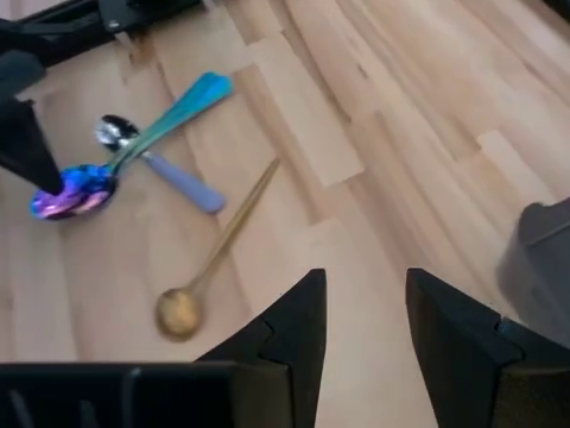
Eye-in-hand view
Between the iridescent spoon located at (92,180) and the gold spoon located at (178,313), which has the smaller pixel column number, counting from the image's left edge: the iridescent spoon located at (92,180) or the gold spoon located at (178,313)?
The iridescent spoon
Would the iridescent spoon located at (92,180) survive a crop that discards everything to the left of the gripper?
No
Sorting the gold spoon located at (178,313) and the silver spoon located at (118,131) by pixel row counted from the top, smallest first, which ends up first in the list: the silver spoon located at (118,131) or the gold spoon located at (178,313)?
The silver spoon
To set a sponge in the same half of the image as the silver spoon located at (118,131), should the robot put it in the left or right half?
Left
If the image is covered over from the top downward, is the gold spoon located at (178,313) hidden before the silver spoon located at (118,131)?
No
